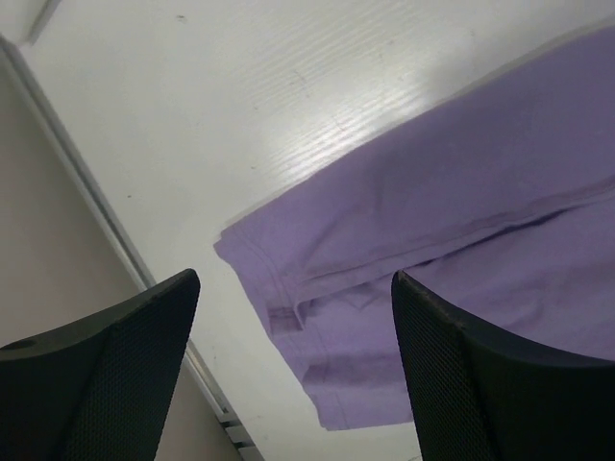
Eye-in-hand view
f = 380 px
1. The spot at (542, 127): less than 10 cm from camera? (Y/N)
N.
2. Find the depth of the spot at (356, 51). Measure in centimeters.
23.6 cm.
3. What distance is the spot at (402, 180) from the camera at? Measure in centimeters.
25.3 cm.
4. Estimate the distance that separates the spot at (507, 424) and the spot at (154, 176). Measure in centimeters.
31.1 cm.
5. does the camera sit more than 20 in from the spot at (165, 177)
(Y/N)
N.
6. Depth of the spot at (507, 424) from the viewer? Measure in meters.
0.063 m.
